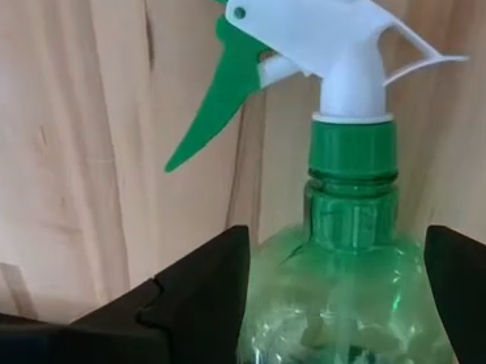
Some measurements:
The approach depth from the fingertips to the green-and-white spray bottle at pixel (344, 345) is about 1.6 cm.
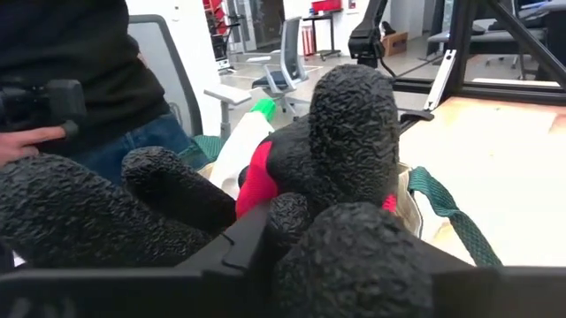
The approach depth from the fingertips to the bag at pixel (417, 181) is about 4.9 cm.
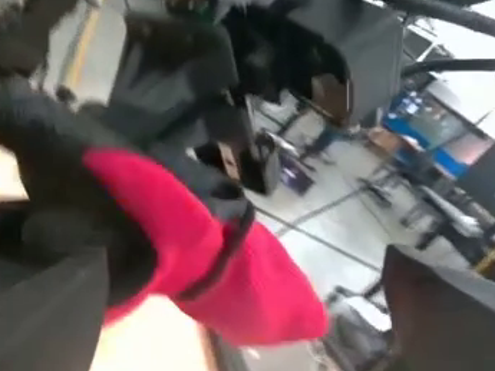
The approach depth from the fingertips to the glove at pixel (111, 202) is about 4.5 cm.
